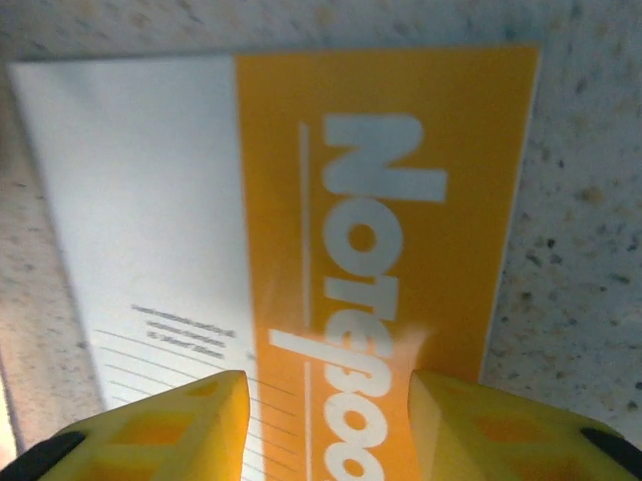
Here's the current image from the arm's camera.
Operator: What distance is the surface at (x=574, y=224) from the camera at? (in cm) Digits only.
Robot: 7.3
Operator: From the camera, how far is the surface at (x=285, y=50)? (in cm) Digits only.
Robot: 8.4
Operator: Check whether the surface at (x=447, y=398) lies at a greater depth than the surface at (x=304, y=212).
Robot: no
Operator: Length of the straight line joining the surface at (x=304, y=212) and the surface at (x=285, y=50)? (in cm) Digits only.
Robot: 3.6
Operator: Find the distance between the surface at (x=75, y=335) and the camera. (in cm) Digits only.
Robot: 15.7
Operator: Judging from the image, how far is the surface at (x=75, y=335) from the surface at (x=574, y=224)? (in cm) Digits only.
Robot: 17.4
